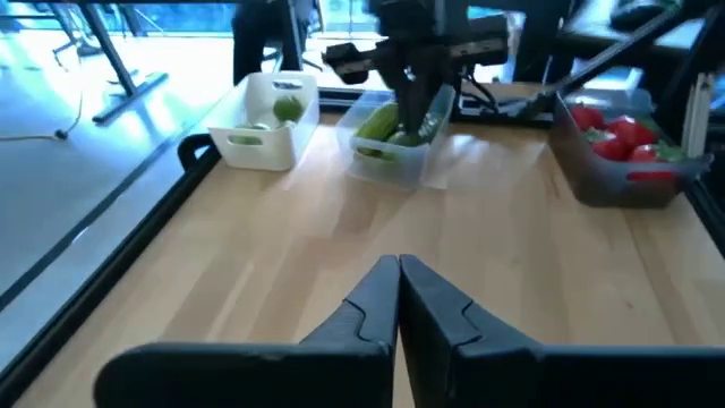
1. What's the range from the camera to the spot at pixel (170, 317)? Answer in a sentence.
The spot at pixel (170, 317) sits 41.1 cm from the camera.
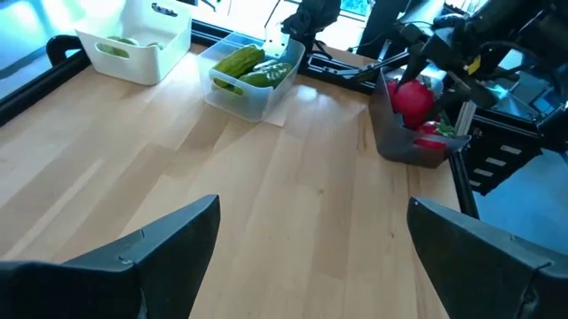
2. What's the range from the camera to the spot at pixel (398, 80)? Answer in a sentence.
The spot at pixel (398, 80) sits 57.7 cm from the camera.
